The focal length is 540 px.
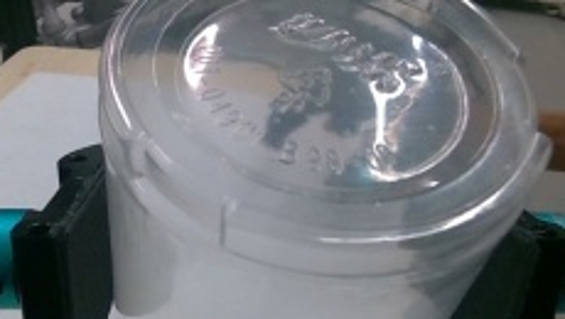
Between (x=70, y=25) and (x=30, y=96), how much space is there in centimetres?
177.8

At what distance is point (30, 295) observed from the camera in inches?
2.96

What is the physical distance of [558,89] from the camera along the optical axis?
223.1 centimetres

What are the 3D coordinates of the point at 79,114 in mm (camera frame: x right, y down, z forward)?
(-218, -49, 554)

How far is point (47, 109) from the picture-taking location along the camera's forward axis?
55.9 centimetres

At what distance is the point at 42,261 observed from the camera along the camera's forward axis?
7.4 cm

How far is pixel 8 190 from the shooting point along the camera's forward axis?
44.2cm

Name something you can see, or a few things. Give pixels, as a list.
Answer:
- clear plastic cup [288, 251]

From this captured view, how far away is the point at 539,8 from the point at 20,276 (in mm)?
3329

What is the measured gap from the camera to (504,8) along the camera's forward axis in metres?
3.011

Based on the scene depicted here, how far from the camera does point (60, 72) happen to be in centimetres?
66.0

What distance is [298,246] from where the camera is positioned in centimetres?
6.7

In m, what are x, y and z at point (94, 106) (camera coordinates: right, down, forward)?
(-0.207, -0.058, 0.569)
